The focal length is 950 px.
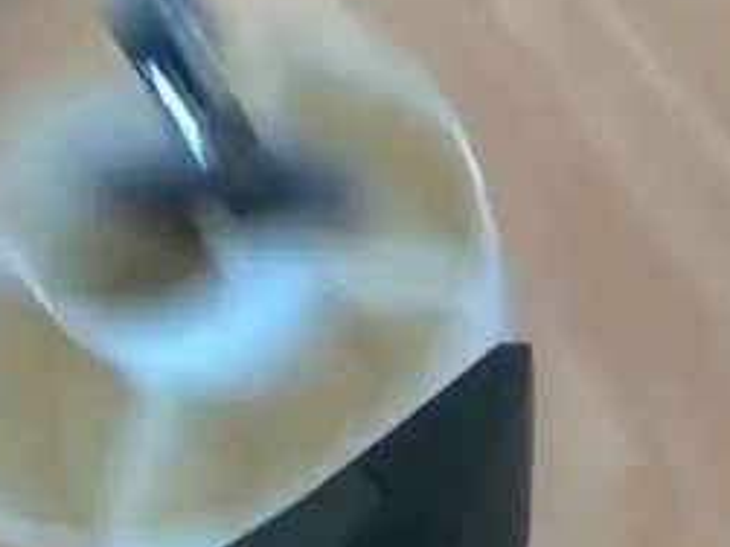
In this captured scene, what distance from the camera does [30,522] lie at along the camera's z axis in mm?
244

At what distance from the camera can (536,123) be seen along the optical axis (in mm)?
362

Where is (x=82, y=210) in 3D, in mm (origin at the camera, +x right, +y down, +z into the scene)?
(-69, -16, 258)

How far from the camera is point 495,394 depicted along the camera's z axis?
8.9cm

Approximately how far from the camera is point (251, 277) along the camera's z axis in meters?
0.236

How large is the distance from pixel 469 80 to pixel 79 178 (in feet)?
0.565

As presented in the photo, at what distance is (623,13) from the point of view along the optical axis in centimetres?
37.5

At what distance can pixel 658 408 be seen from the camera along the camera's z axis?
30.2 centimetres

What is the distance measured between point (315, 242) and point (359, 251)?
0.012 m

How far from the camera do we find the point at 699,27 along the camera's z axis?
1.190 ft

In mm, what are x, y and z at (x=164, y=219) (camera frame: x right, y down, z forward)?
(-49, -14, 257)

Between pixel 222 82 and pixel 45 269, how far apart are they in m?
0.060

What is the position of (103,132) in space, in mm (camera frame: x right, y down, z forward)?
(-66, -37, 265)

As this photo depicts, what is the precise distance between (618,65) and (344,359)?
0.563 ft

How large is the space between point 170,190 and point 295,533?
197 millimetres

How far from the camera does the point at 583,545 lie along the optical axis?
0.952 feet

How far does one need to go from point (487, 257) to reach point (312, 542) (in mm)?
179

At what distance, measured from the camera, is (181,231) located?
0.839 ft
